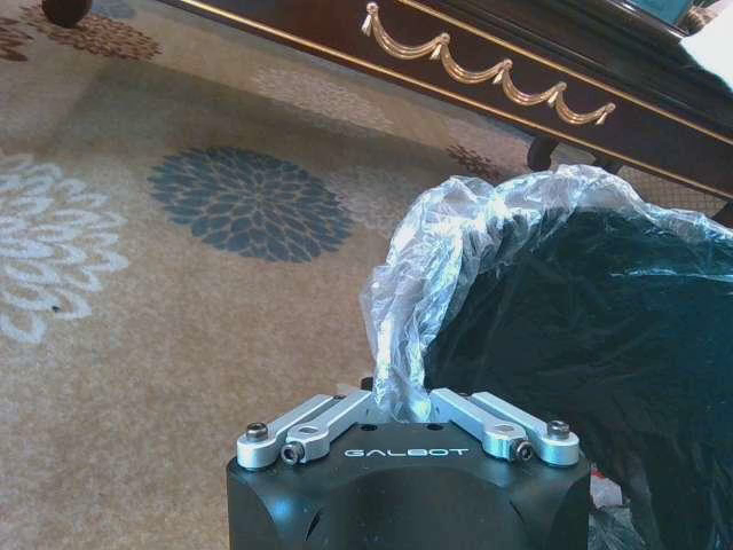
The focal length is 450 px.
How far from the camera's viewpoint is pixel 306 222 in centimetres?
85.7

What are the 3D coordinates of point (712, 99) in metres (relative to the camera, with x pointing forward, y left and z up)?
(0.765, -0.590, 0.311)

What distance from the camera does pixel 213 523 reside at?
0.424 metres

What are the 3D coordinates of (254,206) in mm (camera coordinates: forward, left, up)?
(836, 210, 138)

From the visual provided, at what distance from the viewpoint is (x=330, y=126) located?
126.9 centimetres

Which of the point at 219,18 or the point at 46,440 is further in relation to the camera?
the point at 219,18

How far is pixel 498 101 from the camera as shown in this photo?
28.07 inches

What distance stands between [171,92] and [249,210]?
47.1cm

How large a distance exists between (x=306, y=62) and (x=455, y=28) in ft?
3.878

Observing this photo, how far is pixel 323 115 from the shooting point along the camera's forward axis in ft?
4.325

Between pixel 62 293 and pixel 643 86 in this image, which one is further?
pixel 643 86

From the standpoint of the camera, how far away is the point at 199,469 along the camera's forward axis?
1.488 ft

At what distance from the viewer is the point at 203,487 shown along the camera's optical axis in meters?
0.442

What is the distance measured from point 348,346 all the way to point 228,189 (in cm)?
40.3

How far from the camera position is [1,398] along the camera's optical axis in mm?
433

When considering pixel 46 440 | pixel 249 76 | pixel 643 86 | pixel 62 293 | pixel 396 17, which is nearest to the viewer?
pixel 46 440

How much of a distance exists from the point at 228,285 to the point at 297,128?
2.158 feet

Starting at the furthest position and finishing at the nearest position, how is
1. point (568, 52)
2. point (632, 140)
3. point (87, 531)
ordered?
1. point (632, 140)
2. point (568, 52)
3. point (87, 531)

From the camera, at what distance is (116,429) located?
45.2 centimetres

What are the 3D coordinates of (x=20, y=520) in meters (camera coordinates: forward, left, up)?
(0.373, 0.289, -0.199)

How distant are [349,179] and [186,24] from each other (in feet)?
3.002

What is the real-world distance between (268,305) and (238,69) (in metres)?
0.981

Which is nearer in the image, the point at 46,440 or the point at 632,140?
the point at 46,440
